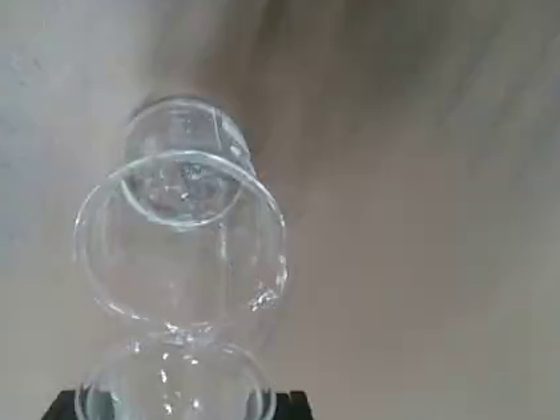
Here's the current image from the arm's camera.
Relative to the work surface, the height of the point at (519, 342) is 0 cm.
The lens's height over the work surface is 26 cm.
